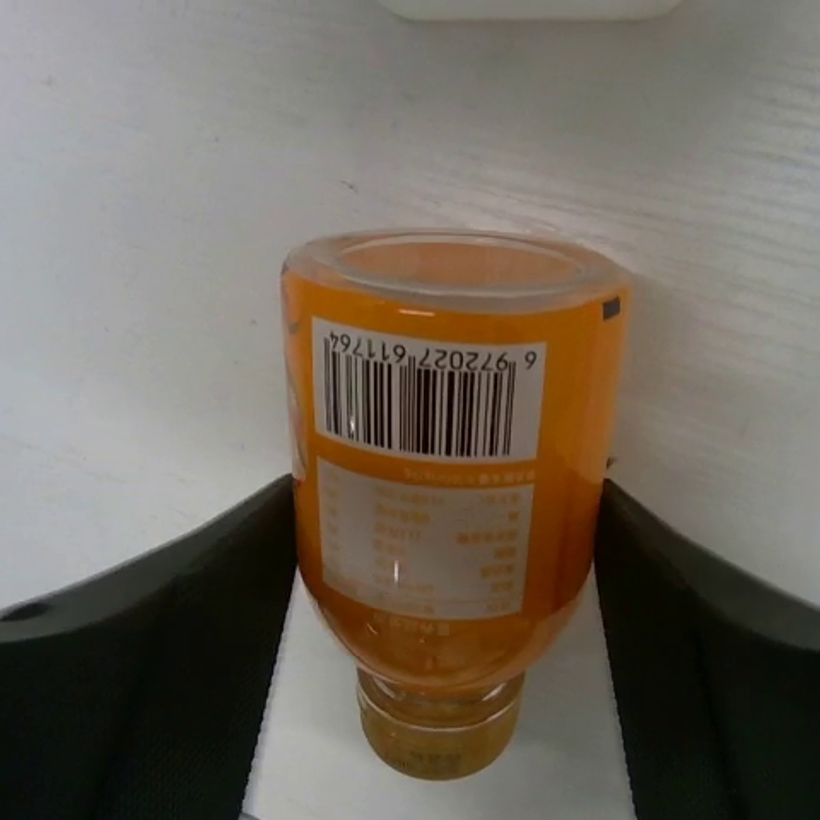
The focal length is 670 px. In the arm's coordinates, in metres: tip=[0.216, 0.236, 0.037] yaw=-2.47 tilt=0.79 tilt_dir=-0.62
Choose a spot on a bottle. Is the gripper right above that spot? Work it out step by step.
Bottle: at (455, 354)
Spot straight below the gripper: (448, 494)
Error right in the image ≈ 0.016 m
Error up in the image ≈ 0.032 m
Image right, in the arm's axes = (cos(yaw), sin(yaw)) = (cos(-2.47), sin(-2.47)) = (-0.783, -0.622)
Image up, in the arm's axes = (-sin(yaw), cos(yaw)) = (0.622, -0.783)
Move = error right × image right + error up × image up = 0.016 × (-0.783, -0.622) + 0.032 × (0.622, -0.783) = (0.007, -0.035) m
Goal = tip + move = (0.216, 0.236) + (0.007, -0.035) = (0.223, 0.201) m
Length of the move = √(0.007² + (-0.035)²) = 0.036 m
Lined up (within 0.02 m)? 0.036 ≥ 0.02, so no
